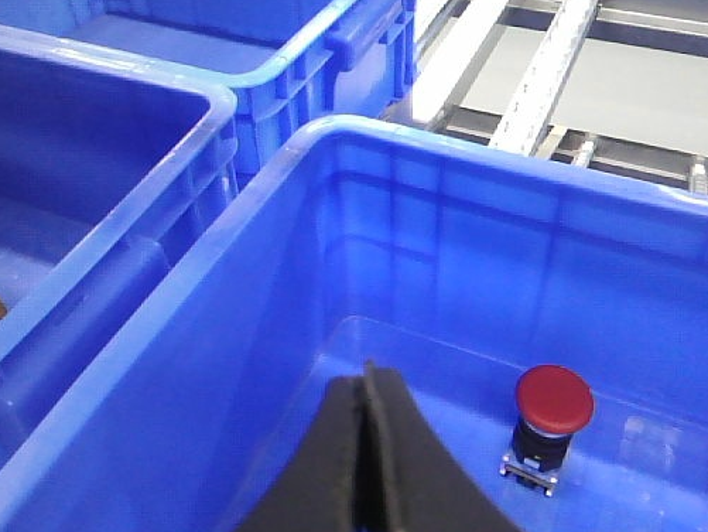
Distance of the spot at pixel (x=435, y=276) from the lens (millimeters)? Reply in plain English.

In camera coordinates, the spot at pixel (x=435, y=276) has a depth of 431 mm.

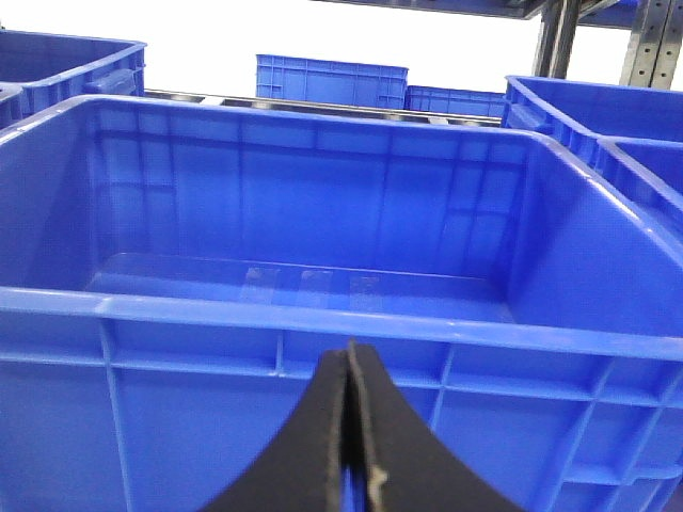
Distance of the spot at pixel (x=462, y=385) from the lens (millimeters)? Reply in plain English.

In camera coordinates, the spot at pixel (x=462, y=385) has a depth of 217 mm.

